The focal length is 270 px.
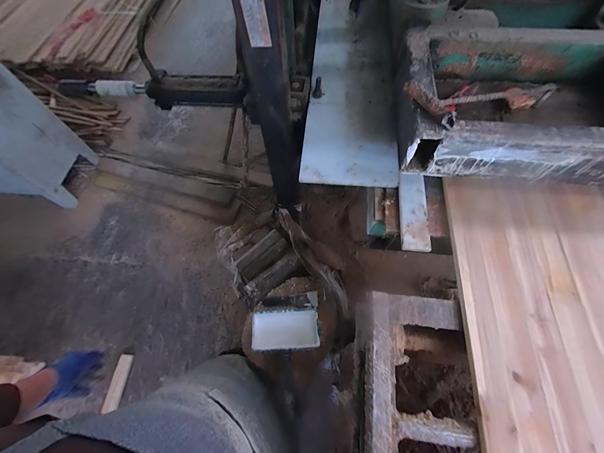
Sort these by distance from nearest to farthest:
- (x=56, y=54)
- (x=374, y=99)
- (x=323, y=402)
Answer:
(x=374, y=99), (x=323, y=402), (x=56, y=54)

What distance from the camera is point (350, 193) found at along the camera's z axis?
1678 millimetres

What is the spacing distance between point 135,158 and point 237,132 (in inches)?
35.37

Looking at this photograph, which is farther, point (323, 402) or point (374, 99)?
point (323, 402)

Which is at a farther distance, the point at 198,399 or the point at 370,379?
the point at 370,379

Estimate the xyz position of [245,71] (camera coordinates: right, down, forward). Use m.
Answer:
(-0.157, -0.432, 0.742)

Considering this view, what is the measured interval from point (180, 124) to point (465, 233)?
6.860 ft

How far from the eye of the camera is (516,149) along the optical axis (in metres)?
0.482

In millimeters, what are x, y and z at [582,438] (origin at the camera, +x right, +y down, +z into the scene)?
(464, 351, 440)

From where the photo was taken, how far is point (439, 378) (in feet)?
3.864

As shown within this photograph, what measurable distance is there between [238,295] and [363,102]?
1078 millimetres

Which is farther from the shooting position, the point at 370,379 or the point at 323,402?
the point at 323,402

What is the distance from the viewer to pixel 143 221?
5.384 feet

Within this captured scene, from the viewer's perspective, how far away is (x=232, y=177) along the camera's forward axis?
1715 mm

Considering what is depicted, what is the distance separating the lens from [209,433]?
349 millimetres

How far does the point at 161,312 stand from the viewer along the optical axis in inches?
55.55

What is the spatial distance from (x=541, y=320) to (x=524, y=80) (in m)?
0.578

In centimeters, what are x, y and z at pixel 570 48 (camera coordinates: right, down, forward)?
(60.4, -40.1, 59.7)

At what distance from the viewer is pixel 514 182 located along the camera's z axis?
66.3 cm

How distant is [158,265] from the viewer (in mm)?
1523

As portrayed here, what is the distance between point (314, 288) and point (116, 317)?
3.870 feet

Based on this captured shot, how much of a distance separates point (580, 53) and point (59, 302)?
2.395m

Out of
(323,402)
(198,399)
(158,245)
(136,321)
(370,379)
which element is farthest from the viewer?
(158,245)
